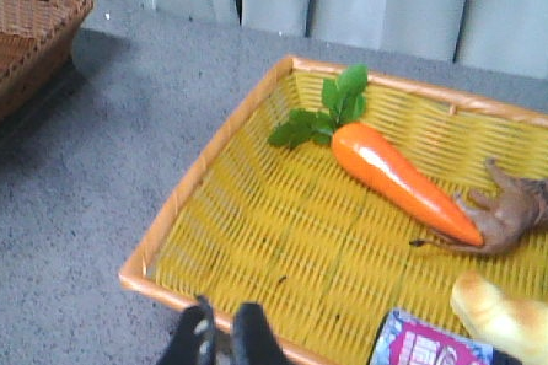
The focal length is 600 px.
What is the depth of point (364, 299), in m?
0.429
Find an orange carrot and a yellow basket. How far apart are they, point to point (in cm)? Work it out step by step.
Orange carrot: at (364, 153), depth ~ 48.8 cm
Yellow basket: at (266, 224), depth ~ 47.8 cm
Gap in the image plane ~ 9.9 cm
Depth gap = 48.8 - 47.8 = 1.0 cm
Distance = sqrt(gap in the image plane**2 + depth gap**2) = sqrt(9.9**2 + 1.0**2) = 10.0 cm
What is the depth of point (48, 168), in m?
0.542
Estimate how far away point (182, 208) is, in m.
0.424
